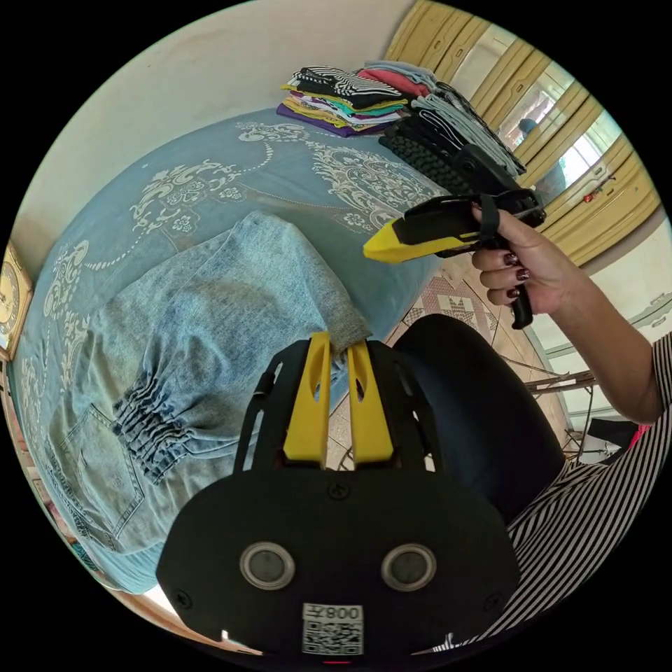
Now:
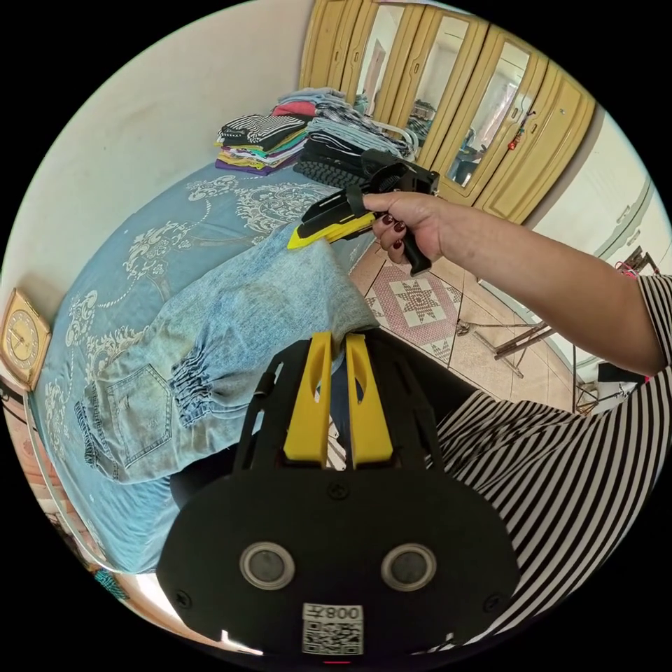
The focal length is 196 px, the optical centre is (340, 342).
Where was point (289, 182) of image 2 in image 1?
[377, 154]
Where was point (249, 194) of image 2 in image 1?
[328, 152]
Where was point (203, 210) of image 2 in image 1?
[261, 154]
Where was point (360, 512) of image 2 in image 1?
on the gripper
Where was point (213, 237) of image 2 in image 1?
[278, 194]
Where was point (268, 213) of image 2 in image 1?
[360, 185]
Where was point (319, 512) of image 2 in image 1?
on the gripper
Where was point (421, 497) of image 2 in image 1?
on the gripper
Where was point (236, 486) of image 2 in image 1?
on the gripper
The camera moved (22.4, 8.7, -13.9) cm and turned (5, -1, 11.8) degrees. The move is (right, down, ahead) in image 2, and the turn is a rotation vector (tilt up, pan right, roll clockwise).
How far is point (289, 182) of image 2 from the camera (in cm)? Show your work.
In image 1: (377, 154)
Lens distortion: too large to triangulate
Estimated depth ≈ 65.8 cm
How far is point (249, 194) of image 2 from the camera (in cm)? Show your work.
In image 1: (328, 152)
Lens distortion: too large to triangulate
Estimated depth ≈ 59.7 cm
